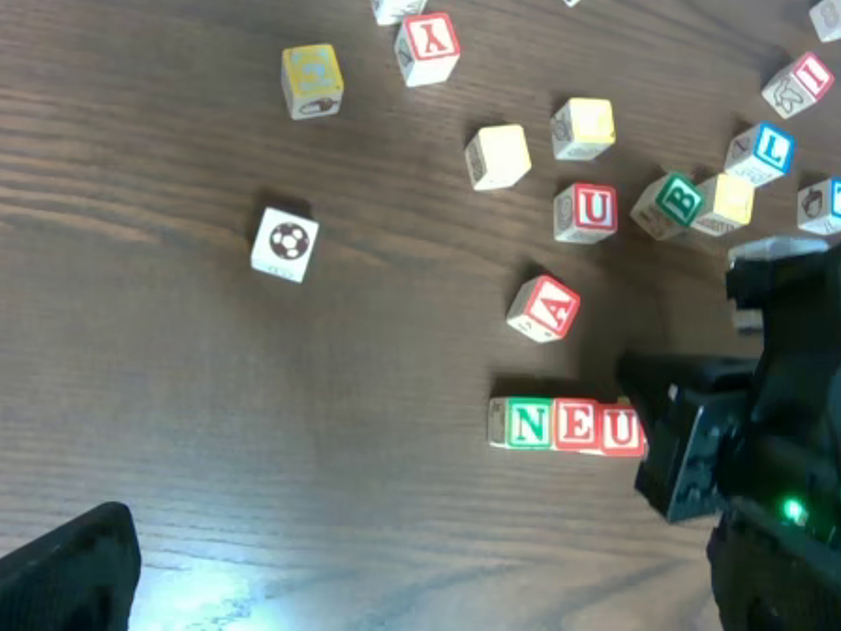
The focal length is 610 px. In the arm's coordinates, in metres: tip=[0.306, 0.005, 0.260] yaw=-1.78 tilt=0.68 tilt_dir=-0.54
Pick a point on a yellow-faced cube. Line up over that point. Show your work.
Yellow-faced cube: pixel (312, 79)
Spot straight below the gripper: (296, 462)
Offset right in the image ≈ -0.004 m
Offset up in the image ≈ 0.219 m
Image right, in the arm's axes = (cos(yaw), sin(yaw)) = (cos(-1.78), sin(-1.78)) = (-0.208, -0.978)
Image up, in the arm's axes = (-sin(yaw), cos(yaw)) = (0.978, -0.208)
Move = offset right × image right + offset up × image up = -0.004 × (-0.208, -0.978) + 0.219 × (0.978, -0.208) = (0.215, -0.042) m
Goal = tip + move = (0.306, 0.005) + (0.215, -0.042) = (0.521, -0.037) m
Length of the move = √(0.215² + (-0.042)²) = 0.219 m
Already lined up (within 0.02 m)? 0.219 ≥ 0.02, so no
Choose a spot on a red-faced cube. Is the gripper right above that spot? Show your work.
Red-faced cube: pixel (584, 207)
Spot straight below the gripper: (296, 462)
Offset right in the image ≈ 0.171 m
Offset up in the image ≈ 0.160 m
Image right, in the arm's axes = (cos(yaw), sin(yaw)) = (cos(-1.78), sin(-1.78)) = (-0.208, -0.978)
Image up, in the arm's axes = (-sin(yaw), cos(yaw)) = (0.978, -0.208)
Move = offset right × image right + offset up × image up = 0.171 × (-0.208, -0.978) + 0.160 × (0.978, -0.208) = (0.121, -0.201) m
Goal = tip + move = (0.306, 0.005) + (0.121, -0.201) = (0.427, -0.196) m
Length of the move = √(0.121² + (-0.201)²) = 0.235 m
Lined up (within 0.02 m)? 0.235 ≥ 0.02, so no
